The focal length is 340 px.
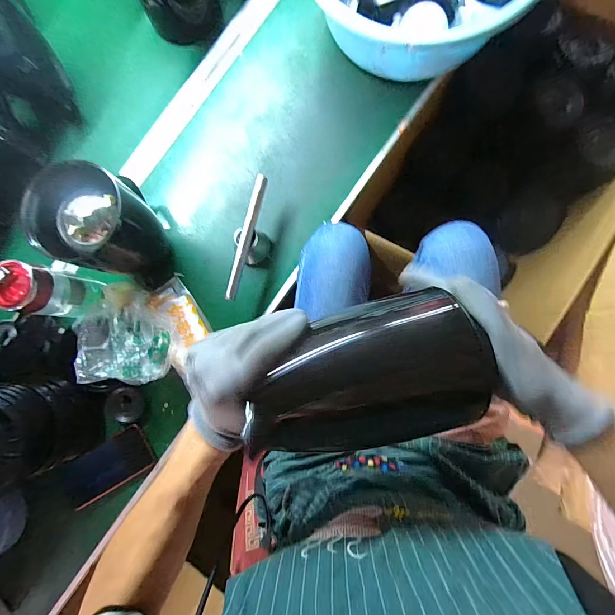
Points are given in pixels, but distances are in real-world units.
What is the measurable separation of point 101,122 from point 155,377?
1.792ft

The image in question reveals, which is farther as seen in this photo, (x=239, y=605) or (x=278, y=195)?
(x=278, y=195)

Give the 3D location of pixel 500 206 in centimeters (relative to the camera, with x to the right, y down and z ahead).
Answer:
(51.6, -27.1, 90.3)

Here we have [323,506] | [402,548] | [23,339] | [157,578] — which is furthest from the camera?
[23,339]

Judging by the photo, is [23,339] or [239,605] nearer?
[239,605]

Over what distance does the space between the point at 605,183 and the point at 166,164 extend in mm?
886

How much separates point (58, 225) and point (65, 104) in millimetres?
361

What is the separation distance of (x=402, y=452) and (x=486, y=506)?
0.11 metres

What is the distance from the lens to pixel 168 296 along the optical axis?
22.35 inches

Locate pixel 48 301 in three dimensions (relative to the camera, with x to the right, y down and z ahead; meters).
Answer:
(-0.355, -0.008, 0.464)

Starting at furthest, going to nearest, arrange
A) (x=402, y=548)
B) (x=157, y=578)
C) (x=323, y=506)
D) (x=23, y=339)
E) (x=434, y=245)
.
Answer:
(x=23, y=339) > (x=434, y=245) > (x=323, y=506) > (x=157, y=578) > (x=402, y=548)

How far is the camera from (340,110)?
61.0cm

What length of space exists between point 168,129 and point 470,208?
2.587 feet

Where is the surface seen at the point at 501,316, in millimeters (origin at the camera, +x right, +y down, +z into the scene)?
(153, 7, 267)

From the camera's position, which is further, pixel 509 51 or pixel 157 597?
pixel 509 51

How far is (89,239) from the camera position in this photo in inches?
18.08

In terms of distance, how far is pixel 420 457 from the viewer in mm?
458

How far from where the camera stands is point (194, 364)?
269 millimetres

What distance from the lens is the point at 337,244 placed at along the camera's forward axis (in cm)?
47.8

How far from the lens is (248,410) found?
0.27 m

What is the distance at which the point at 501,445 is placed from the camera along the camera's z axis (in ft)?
1.56

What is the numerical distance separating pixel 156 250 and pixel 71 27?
440 mm

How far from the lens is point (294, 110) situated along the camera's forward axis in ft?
2.02
